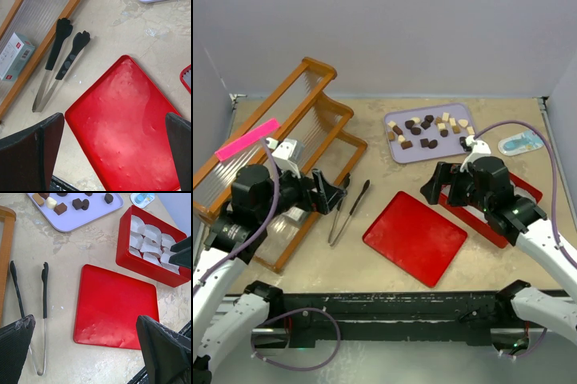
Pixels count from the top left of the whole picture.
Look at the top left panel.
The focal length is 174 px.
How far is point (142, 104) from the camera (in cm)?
32.3
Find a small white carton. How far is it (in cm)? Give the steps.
Position in the image: (14, 55)
Edge pixels: (1, 79), (26, 37)
Apparent size = sqrt((26 - 1)^2 + (79 - 37)^2) = 49 px
Actual size ≈ 12.3 cm
Distance from the camera = focal length * actual size / apparent size = 174 * 12.3 / 49 = 43.7 cm
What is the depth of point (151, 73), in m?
0.324
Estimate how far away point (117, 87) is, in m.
0.347
